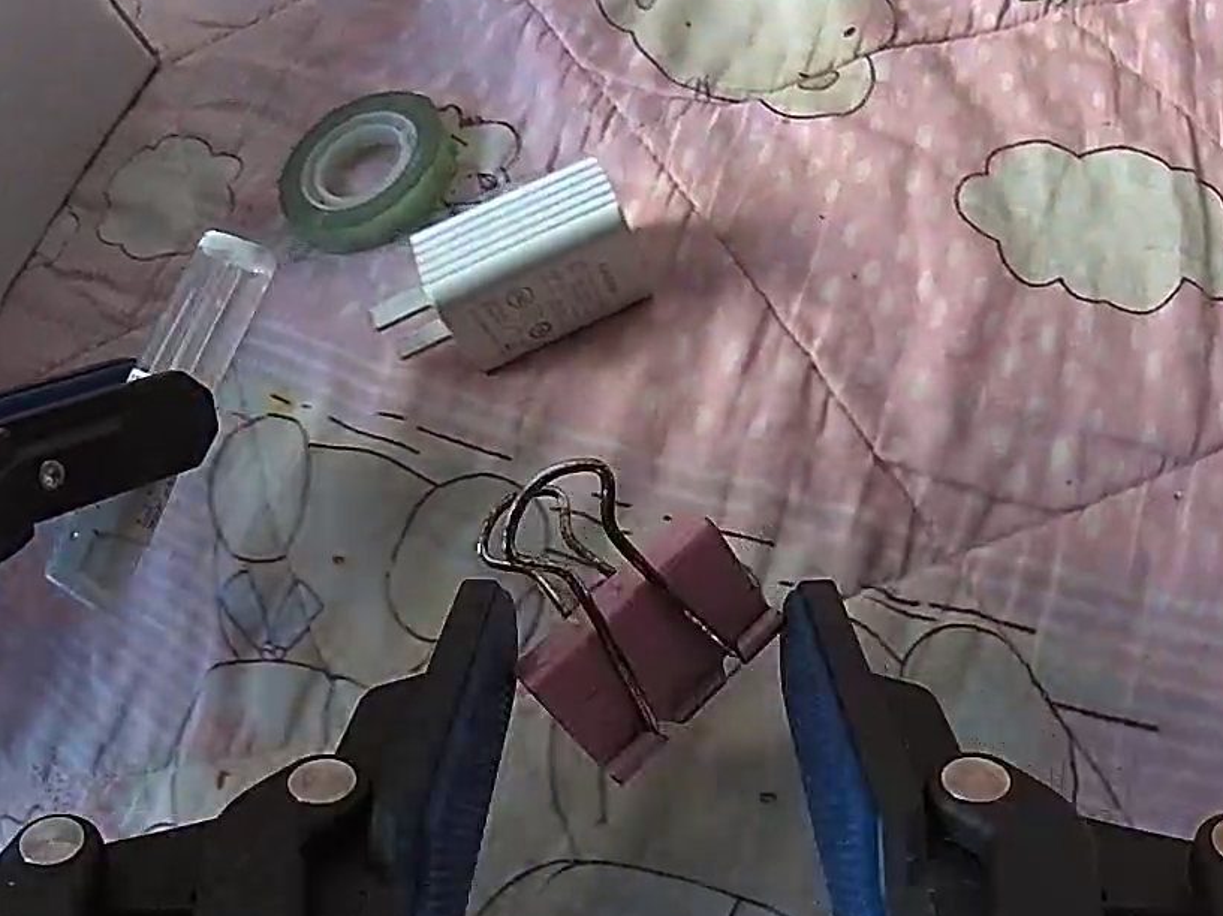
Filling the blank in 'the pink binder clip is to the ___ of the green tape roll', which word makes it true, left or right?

right

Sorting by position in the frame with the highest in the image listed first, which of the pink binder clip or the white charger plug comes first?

the white charger plug

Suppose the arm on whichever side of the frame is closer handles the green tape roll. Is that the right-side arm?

no

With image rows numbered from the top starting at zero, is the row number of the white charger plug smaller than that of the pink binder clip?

yes

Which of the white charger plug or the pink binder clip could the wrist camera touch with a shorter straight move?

the pink binder clip

